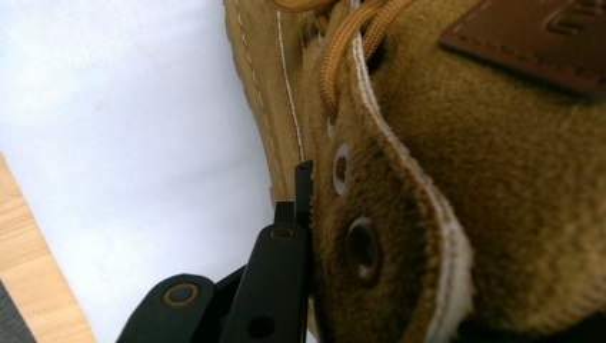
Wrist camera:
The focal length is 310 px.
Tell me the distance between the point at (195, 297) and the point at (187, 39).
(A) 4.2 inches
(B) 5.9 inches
(B) 5.9 inches
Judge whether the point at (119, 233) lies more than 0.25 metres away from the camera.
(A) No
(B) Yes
(A) No
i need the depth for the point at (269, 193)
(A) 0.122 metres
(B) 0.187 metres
(B) 0.187 metres
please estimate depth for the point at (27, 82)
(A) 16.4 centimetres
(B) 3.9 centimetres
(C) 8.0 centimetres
(A) 16.4 centimetres
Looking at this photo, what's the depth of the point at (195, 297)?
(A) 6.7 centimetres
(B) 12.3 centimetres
(A) 6.7 centimetres
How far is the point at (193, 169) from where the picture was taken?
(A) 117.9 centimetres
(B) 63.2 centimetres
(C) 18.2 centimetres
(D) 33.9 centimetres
(C) 18.2 centimetres
